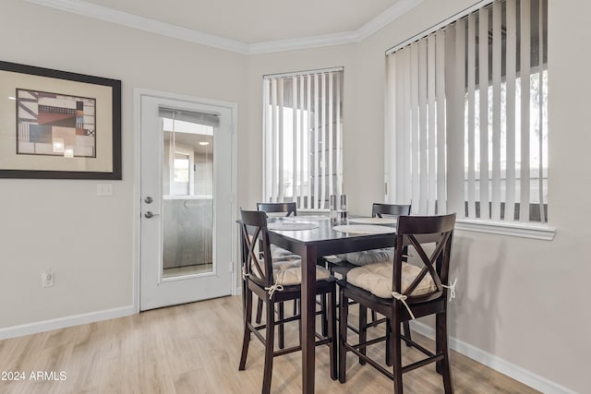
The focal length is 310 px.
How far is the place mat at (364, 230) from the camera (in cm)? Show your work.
Edge pixels: (333, 229), (396, 229)
Actual size ≈ 36.9 cm
Size in the image = 396 - 333 = 63 px
Distance from the camera = focal length × actual size / size in the image = 310 × 36.9 / 63 = 181.6 cm
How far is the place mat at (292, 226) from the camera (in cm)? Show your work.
Edge pixels: (267, 226), (318, 226)
Actual size ≈ 32.9 cm
Size in the image = 318 - 267 = 51 px
Distance from the camera = focal length × actual size / size in the image = 310 × 32.9 / 51 = 200.0 cm
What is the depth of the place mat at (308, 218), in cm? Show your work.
Edge pixels: (284, 219), (329, 217)
Actual size ≈ 35.4 cm
Size in the image = √((329 - 284)² + (219 - 217)²) = 45 px
Distance from the camera = focal length × actual size / size in the image = 310 × 35.4 / 45 = 243.9 cm
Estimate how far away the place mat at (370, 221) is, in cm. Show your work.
Edge pixels: (349, 221), (396, 221)
Actual size ≈ 34.2 cm
Size in the image = 396 - 349 = 47 px
Distance from the camera = focal length × actual size / size in the image = 310 × 34.2 / 47 = 225.6 cm
